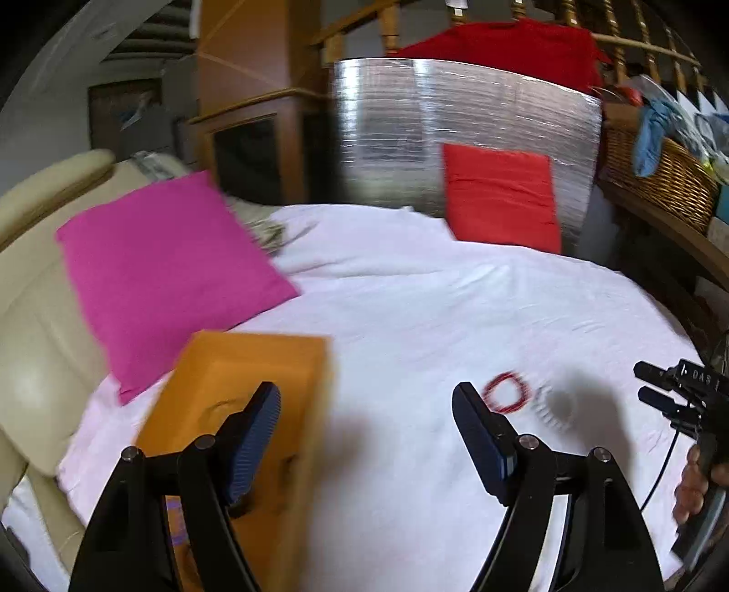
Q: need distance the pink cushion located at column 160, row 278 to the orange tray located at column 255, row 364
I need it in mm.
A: Approx. 214 mm.
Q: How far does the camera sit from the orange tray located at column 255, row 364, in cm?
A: Approx. 36.5 cm.
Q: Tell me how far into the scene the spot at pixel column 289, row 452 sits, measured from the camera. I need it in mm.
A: Approx. 266 mm.
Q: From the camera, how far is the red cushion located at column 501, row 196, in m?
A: Approx. 0.753 m.
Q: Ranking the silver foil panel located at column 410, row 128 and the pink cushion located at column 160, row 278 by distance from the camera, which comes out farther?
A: The silver foil panel.
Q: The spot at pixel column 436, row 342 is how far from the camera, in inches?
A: Approx. 15.7 in.
